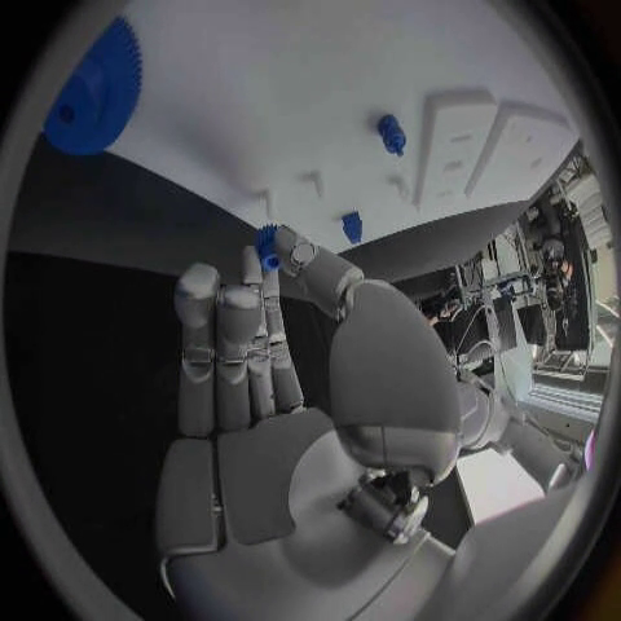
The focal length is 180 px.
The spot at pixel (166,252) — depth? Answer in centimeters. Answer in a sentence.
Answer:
From the lens, the spot at pixel (166,252) is about 17 cm away.
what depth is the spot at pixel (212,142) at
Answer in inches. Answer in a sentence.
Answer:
In this image, the depth of the spot at pixel (212,142) is roughly 3 in.
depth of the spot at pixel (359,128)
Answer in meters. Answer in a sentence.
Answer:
From the viewpoint of this photo, the spot at pixel (359,128) is 0.08 m away.
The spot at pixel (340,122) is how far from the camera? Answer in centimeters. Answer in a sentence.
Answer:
In camera coordinates, the spot at pixel (340,122) has a depth of 8 cm.
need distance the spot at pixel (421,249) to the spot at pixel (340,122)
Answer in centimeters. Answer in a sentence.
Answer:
The estimated distance from the spot at pixel (340,122) to the spot at pixel (421,249) is 32 cm.
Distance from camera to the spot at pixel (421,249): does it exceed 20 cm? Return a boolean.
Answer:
True
